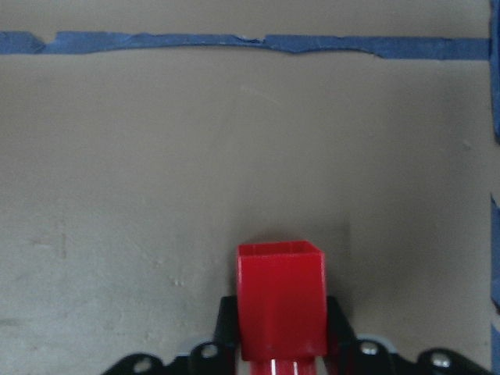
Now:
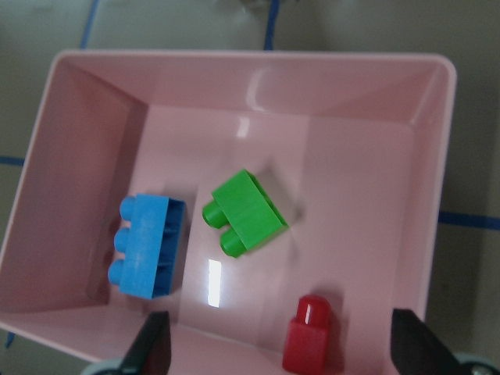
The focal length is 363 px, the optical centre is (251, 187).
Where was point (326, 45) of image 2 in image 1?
out of view
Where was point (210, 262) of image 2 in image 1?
out of view
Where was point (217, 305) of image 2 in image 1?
out of view
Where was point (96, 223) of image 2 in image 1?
out of view
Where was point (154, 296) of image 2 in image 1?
out of view
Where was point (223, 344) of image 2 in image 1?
out of view
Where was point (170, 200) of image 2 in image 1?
out of view
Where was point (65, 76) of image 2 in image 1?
out of view
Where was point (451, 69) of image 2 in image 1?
out of view
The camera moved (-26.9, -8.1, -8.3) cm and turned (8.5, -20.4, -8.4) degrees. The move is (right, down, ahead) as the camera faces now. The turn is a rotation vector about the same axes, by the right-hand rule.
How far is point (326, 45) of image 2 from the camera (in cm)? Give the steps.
In image 1: out of view, so can't triangulate
Depth by eye ≈ 35.9 cm
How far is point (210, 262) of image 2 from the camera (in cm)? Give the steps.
In image 1: out of view, so can't triangulate
Depth by eye ≈ 35.5 cm
